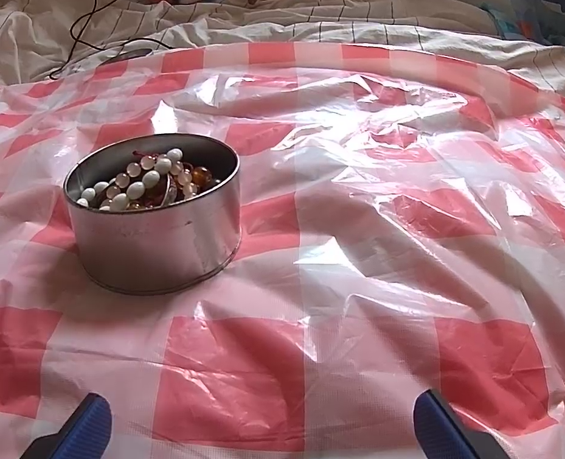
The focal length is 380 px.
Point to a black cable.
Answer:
(101, 2)

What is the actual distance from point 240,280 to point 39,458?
125mm

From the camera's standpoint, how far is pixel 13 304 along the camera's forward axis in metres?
0.15

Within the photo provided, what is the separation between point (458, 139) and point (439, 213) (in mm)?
162

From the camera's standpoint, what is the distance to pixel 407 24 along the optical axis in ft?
2.13

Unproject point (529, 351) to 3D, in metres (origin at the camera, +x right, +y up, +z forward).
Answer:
(0.113, -0.049, 0.136)

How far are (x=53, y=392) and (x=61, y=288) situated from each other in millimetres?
62

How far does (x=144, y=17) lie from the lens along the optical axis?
0.63m

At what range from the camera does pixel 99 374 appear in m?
0.13

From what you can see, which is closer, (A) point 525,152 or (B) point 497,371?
(B) point 497,371

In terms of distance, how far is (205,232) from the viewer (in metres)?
0.17

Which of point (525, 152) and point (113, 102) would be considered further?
point (113, 102)

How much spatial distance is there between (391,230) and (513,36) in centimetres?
80.0

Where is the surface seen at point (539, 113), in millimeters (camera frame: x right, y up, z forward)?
(342, 171, 401)

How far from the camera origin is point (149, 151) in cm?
22.5

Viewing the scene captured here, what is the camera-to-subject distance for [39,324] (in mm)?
145

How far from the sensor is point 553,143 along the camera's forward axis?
0.34 metres

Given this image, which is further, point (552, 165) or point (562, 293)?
point (552, 165)
